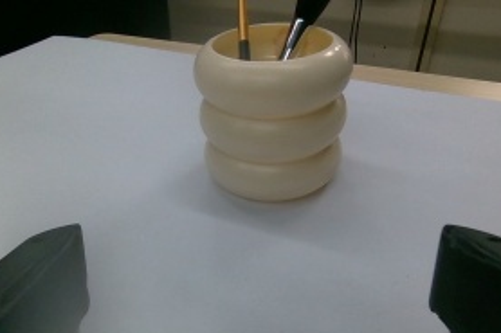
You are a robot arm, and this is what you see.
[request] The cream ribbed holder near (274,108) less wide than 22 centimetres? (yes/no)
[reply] yes
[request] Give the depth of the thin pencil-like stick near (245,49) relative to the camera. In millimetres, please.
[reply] about 268 millimetres
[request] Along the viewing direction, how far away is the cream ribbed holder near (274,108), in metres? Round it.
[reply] about 0.23 metres
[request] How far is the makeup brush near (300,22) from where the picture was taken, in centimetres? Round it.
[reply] about 27 centimetres
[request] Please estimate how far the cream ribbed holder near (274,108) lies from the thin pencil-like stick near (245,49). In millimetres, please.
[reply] about 67 millimetres
